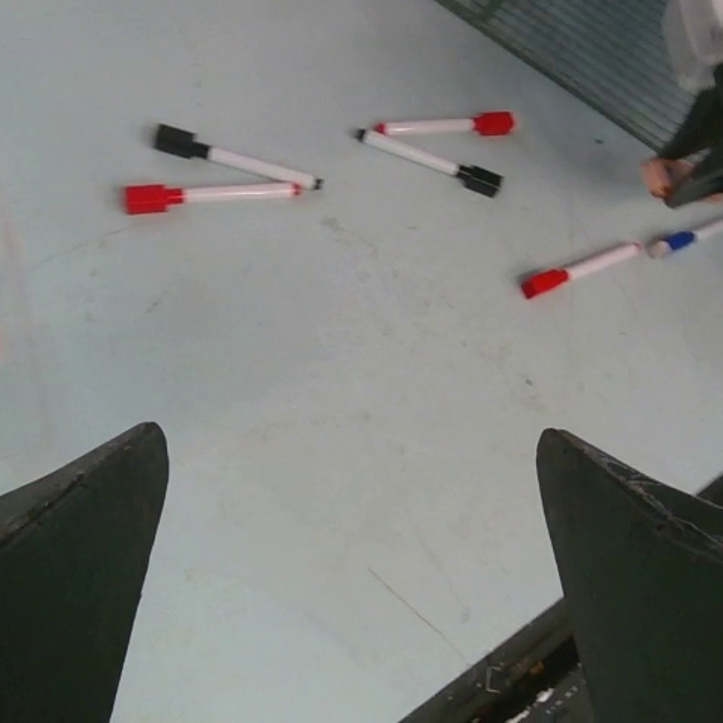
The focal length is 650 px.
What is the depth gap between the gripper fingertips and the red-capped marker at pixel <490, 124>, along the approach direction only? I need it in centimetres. 34.2 cm
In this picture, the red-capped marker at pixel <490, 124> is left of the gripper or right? Right
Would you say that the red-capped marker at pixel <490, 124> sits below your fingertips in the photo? No
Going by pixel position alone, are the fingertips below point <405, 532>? No
